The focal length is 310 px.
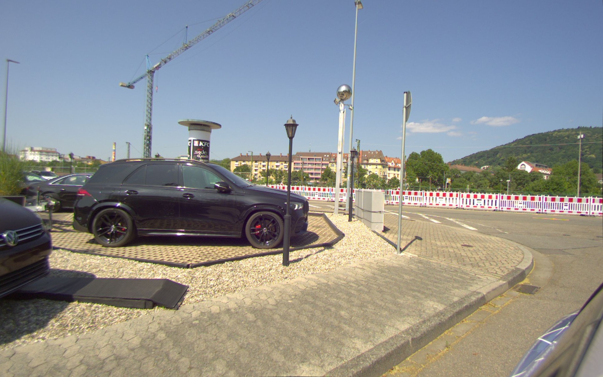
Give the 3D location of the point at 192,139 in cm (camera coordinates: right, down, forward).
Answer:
(-591, -248, 1750)

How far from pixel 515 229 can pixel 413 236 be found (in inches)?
238

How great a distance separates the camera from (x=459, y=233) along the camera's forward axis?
32.1 ft

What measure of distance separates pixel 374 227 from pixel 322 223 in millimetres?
1781

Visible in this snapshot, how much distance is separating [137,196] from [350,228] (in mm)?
5354

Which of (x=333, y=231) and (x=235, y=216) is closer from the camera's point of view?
(x=235, y=216)

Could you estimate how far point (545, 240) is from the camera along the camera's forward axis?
912cm

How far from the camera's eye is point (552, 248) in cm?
808

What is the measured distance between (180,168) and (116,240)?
1757 mm

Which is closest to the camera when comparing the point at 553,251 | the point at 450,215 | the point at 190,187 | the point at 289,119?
the point at 289,119

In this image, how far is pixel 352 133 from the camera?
1533 cm

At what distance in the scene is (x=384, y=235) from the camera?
791 cm

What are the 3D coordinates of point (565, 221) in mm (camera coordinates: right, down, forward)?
(11899, 1583, 13859)

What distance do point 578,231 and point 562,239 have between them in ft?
9.79

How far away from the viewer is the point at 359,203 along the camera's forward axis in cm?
1025

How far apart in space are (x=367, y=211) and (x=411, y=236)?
149cm

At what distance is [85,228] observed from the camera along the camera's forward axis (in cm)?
611

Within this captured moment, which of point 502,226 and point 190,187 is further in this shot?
point 502,226

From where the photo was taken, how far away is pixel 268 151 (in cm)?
1270

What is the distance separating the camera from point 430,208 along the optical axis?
62.6 feet

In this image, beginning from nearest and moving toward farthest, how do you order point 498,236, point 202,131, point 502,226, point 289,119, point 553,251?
point 289,119 < point 553,251 < point 498,236 < point 502,226 < point 202,131

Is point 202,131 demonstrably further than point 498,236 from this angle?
Yes

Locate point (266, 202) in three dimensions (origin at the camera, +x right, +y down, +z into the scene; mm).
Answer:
(-622, 328, 6176)
